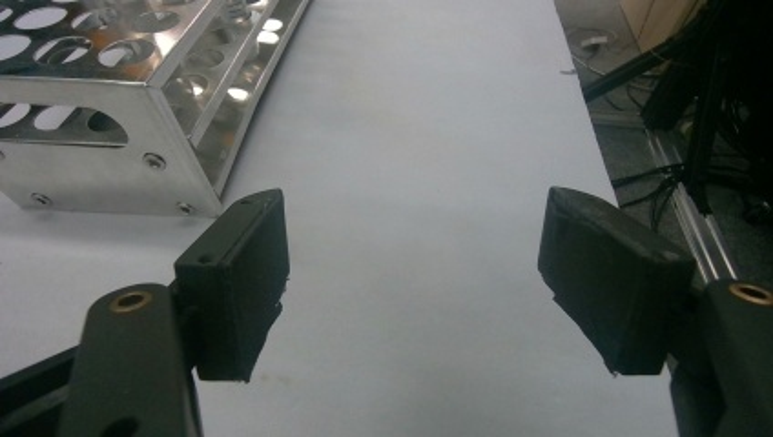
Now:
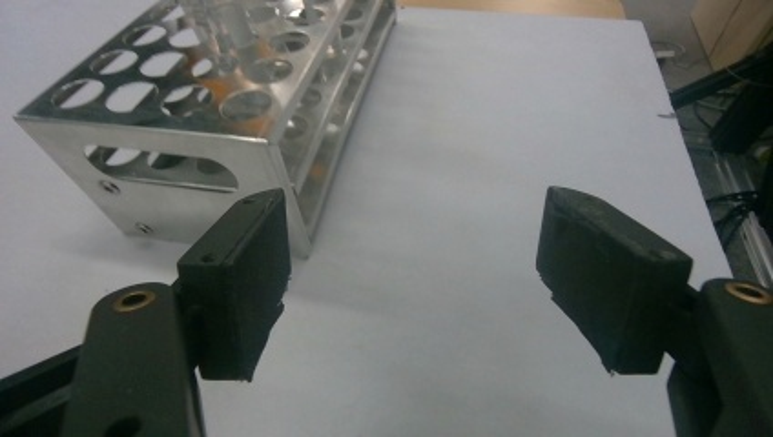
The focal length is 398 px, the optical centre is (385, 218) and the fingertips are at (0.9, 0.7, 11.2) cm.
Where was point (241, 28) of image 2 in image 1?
out of view
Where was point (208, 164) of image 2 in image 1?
[96, 118]
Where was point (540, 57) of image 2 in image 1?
[454, 25]
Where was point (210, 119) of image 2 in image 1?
[87, 66]
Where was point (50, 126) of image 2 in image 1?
out of view
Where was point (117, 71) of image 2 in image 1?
out of view
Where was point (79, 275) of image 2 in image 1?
out of view
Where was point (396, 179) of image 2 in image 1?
[313, 142]
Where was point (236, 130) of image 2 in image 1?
[113, 75]
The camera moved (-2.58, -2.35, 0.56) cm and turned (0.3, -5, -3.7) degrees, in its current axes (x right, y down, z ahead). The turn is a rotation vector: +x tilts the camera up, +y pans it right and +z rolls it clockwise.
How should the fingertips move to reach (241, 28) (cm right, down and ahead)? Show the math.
In image 1: out of view, so can't triangulate
Depth by eye ≈ 17.7 cm
Right of the camera = (x − centre x) × depth / focal length = (241 − 385) × 17.7 / 398 = -6.4 cm
Down from the camera = (y − centre y) × depth / focal length = (28 − 218) × 17.7 / 398 = -8.4 cm
From the fingertips = (right, down, depth) − fingertips = (-6.4, -8.4, 17.7) − (0.9, 0.7, 11.2) = (-7.3, -9.1, 6.5) cm
Between the fingers? no
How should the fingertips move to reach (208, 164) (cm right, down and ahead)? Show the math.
In image 1: (96, 118)
Lens distortion: small
Without the rotation = (96, 118) rotated by (-0.3, 5, 3.7) degrees = (153, 109)
Parallax in x = 153 − 208 = -55 px
Pixels from centre = 153 − 385 = -232 px
Depth = (focal length × move right − pixels from centre × move ahead) / parallax = (398 × (-2.58) − (-232) × 0.56) / (-55) = (-1026.84 − (-129.92)) / (-55) = -896.92 / (-55) = 16.3 cm
Right of the camera = (x − centre x) × depth / focal length = (208 − 385) × 16.3 / 398 = -7.2 cm
Down from the camera = (y − centre y) × depth / focal length = (164 − 218) × 16.3 / 398 = -2.2 cm
From the fingertips = (right, down, depth) − fingertips = (-7.2, -2.2, 16.3) − (0.9, 0.7, 11.2) = (-8.1, -2.9, 5.1) cm
Between the fingers? no
